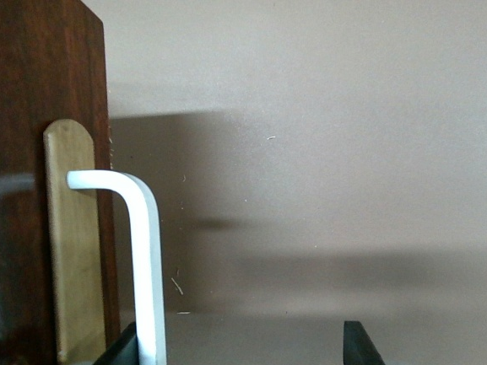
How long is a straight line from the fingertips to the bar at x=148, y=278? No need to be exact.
6 centimeters.
